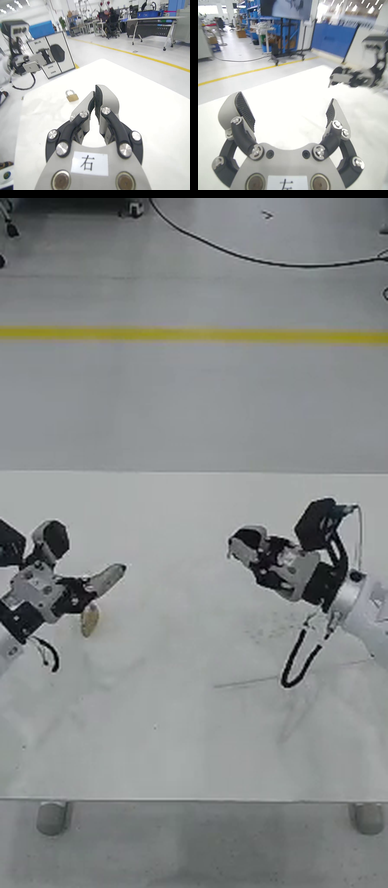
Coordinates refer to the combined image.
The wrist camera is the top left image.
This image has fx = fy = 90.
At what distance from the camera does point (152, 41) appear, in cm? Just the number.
271.5

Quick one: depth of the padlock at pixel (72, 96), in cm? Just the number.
37.5

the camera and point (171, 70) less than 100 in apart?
Yes

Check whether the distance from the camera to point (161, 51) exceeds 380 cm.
No

